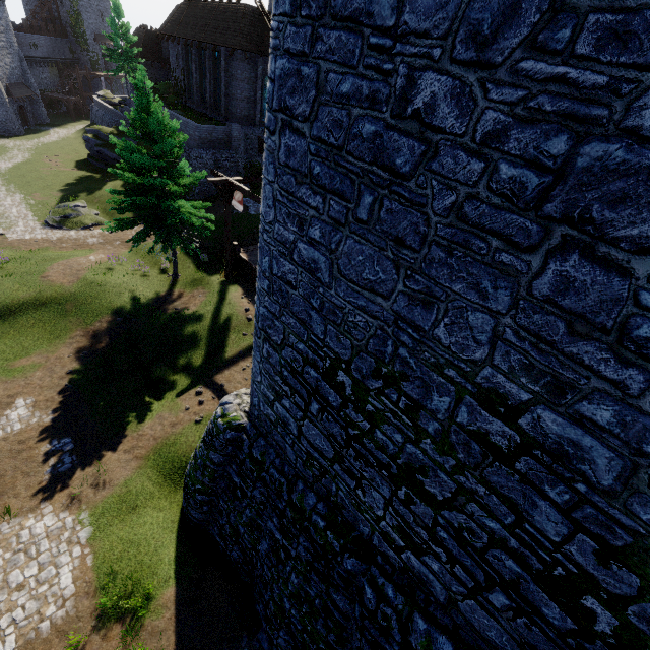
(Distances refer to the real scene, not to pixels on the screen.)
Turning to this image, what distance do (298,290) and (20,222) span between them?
32.4m

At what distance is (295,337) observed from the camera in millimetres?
5539

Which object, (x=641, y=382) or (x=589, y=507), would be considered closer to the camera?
(x=641, y=382)

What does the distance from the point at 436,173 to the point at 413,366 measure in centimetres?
207

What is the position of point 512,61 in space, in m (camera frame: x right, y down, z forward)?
(1.34, -1.88, 2.32)

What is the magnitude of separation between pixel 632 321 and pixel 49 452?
16.6m

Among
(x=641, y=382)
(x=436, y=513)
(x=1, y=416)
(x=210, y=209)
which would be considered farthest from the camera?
(x=210, y=209)

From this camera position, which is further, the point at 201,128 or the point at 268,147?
the point at 201,128

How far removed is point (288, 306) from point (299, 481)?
13.3ft

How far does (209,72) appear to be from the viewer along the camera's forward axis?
32312mm

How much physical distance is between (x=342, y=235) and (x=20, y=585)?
12780mm

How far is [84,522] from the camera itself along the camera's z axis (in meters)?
10.3

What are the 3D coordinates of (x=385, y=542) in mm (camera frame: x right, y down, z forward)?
(1019, 3674, 5480)

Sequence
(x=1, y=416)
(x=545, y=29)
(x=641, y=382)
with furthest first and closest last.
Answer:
1. (x=1, y=416)
2. (x=641, y=382)
3. (x=545, y=29)

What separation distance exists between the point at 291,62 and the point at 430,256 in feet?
9.18

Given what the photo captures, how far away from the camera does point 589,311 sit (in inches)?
96.4

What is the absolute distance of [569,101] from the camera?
217 cm

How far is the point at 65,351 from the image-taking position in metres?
16.3

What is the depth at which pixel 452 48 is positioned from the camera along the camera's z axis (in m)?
2.56

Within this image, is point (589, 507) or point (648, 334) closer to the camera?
point (648, 334)

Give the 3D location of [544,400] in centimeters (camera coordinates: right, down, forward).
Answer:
(195, 67, 289)

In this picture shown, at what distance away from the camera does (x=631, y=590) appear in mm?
2855

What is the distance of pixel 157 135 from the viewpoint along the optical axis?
16250 mm
